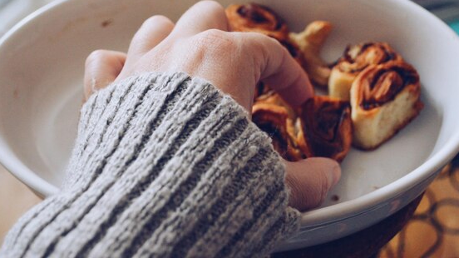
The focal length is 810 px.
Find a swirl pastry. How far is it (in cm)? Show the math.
Pixel: (383, 102)
Opposite edges: (359, 147), (405, 62)
Size in pixels = √((405 - 359)² + (147 - 62)²) = 97 px
Real size ≈ 4.6 cm
Depth = focal length · real size / size in pixels = 810 · 4.6 / 97 = 38.4 cm
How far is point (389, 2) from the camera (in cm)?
41.8
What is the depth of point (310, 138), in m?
0.38
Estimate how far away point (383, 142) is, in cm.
38.9
